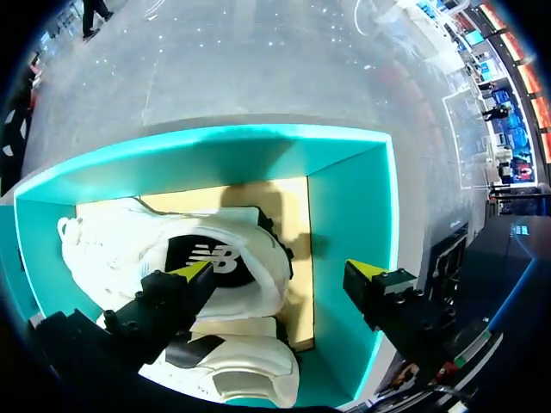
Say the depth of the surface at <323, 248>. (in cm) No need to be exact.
I'd say 19 cm.

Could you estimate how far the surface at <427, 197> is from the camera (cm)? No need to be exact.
That's 30 cm.

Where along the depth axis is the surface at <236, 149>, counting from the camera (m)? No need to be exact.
I'd say 0.09 m.

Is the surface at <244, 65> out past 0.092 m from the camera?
Yes.

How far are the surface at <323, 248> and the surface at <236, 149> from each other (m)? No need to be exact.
Looks like 0.15 m.

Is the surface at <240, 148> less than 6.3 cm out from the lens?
No.

